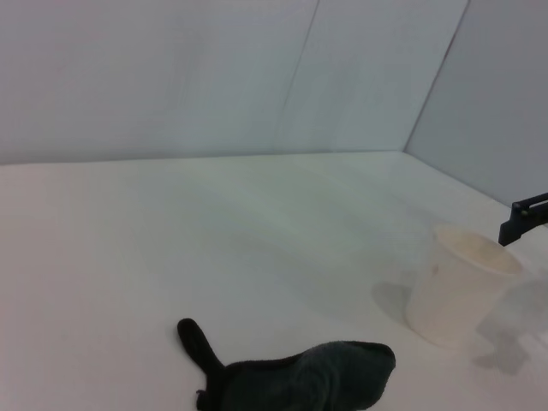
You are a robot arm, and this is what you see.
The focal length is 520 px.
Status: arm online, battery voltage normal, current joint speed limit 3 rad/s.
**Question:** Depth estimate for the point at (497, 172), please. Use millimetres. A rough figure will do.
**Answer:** Close to 889 mm.

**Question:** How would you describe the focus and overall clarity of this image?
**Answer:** The image is somewhat soft and hazy, with little fine detail visible.

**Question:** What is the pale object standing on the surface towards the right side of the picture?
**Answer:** A white cup

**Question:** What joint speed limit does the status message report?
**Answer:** The reported joint speed limit is 3 rad/s.

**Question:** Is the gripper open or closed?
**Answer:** It appears open.

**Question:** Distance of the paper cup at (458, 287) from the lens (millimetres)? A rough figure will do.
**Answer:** Depth: 396 mm.

